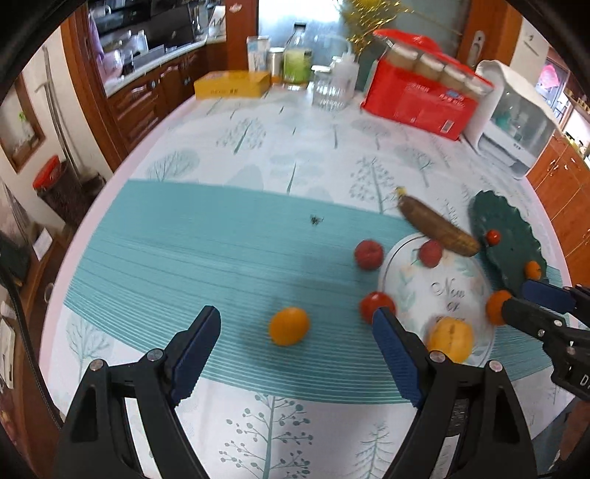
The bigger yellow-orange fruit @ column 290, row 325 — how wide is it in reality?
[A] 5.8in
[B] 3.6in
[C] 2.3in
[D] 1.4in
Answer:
D
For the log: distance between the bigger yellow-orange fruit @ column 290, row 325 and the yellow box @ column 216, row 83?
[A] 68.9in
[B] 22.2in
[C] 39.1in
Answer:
B
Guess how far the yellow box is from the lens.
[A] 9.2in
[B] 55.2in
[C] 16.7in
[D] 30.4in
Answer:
C
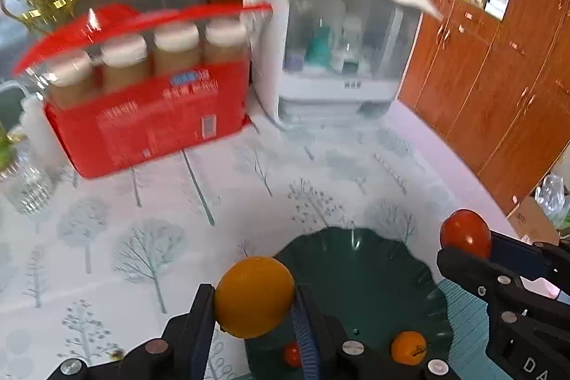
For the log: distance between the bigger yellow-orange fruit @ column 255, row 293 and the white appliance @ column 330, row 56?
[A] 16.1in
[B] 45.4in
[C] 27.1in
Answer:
A
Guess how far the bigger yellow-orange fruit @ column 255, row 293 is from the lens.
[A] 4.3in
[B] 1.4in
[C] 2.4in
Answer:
A
